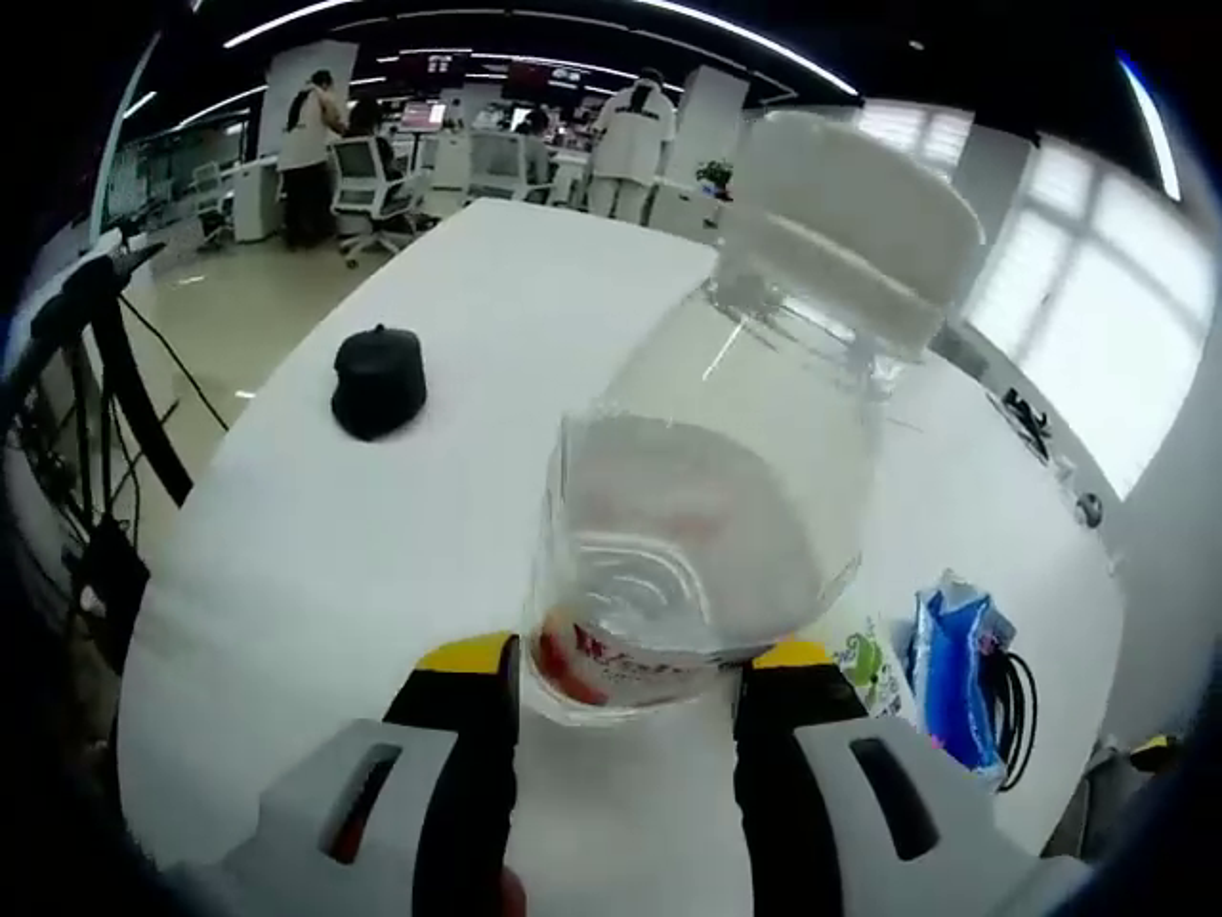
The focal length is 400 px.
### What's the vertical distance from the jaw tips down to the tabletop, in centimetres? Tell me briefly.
I'd estimate 4.8 centimetres.

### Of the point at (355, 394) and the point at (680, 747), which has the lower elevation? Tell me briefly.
The point at (680, 747) is lower.

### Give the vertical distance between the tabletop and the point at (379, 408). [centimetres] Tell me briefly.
Its height is 1.6 centimetres.

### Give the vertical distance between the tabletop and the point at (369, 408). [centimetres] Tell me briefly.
Its height is 1.6 centimetres.

